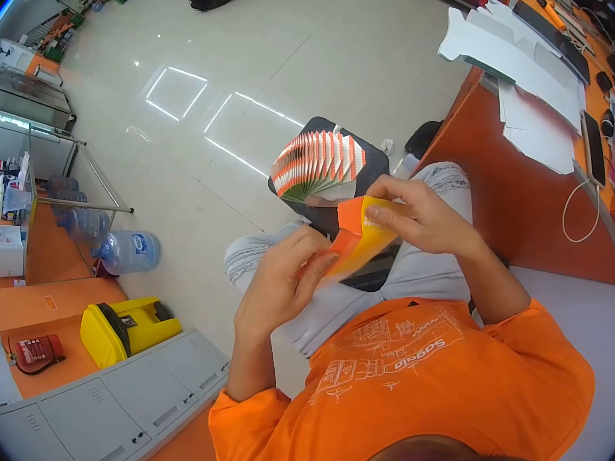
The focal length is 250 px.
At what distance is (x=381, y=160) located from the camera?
0.665 m

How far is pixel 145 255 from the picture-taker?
1.218 meters

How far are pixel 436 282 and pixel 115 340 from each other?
4.175 ft

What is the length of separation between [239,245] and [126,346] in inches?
34.95

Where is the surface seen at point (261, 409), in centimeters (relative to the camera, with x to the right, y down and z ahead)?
(-6.4, 24.9, 27.1)

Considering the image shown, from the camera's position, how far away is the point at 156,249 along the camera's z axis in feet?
4.362

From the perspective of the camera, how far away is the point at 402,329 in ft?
1.238

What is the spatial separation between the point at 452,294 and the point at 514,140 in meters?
0.336

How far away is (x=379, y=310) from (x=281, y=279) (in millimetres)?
327

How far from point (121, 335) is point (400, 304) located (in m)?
1.200

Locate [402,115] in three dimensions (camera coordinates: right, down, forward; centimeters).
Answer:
(58.7, -71.5, 132.5)

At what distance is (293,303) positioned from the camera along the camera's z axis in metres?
0.259

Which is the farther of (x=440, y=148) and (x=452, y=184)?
(x=440, y=148)

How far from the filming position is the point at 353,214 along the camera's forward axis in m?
0.274

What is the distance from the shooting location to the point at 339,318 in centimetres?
53.1

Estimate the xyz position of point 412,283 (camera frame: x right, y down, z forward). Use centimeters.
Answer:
(24.2, 12.2, 52.1)

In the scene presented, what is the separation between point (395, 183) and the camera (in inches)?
9.91

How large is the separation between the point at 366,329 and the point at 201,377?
927 millimetres

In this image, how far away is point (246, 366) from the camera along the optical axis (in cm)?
28.5
